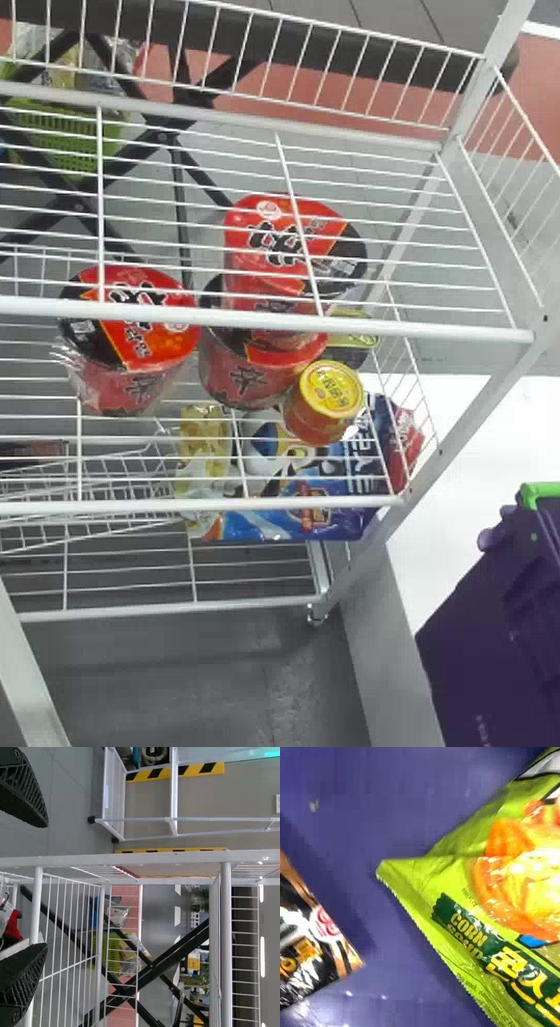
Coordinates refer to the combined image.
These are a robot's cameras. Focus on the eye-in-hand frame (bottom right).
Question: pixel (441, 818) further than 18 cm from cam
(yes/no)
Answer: yes

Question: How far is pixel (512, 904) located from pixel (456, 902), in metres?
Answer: 0.034 m

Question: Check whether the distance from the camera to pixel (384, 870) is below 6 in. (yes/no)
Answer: no

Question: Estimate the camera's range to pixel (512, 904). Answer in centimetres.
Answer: 20.3 cm

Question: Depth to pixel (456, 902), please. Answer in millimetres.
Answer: 212 mm

